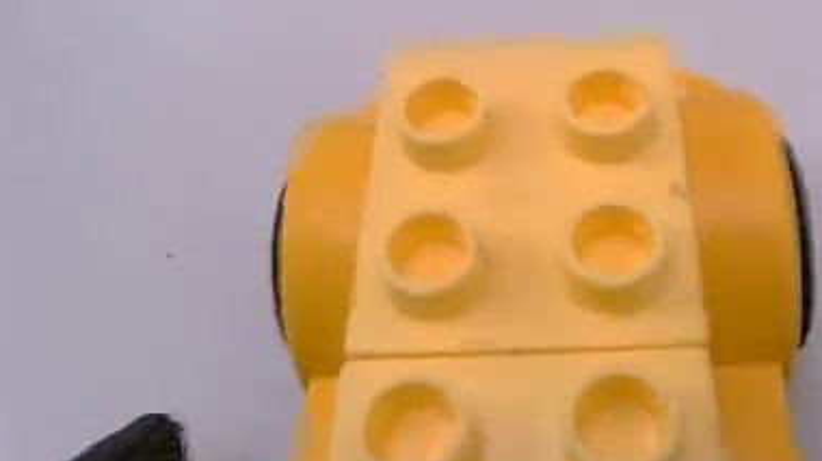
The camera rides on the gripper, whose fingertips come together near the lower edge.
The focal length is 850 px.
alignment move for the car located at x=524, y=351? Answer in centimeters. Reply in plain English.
Adjust 0.1 cm to the left and 2.5 cm up.

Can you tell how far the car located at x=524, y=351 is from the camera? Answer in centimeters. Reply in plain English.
Maybe 7.3 cm.

